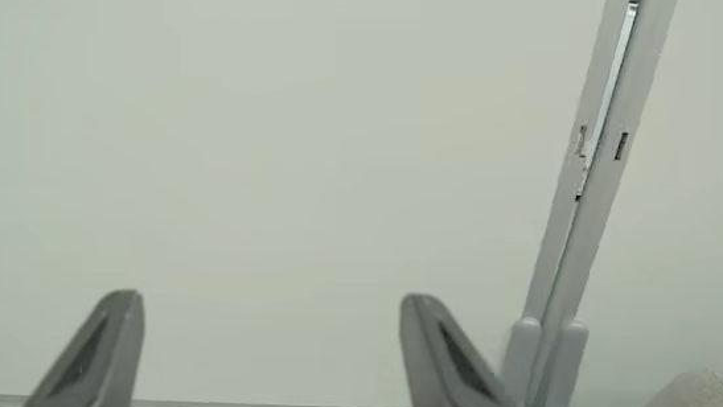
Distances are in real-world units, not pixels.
Operator: How distant is point [283, 17] from point [390, 242]?
Robot: ~30.0 cm
Operator: Measure the straight-line distance from point [635, 284] to point [109, 89].
Robot: ~72.4 cm
Operator: How far does the camera sit from point [283, 17]?
Robot: ~72.7 cm
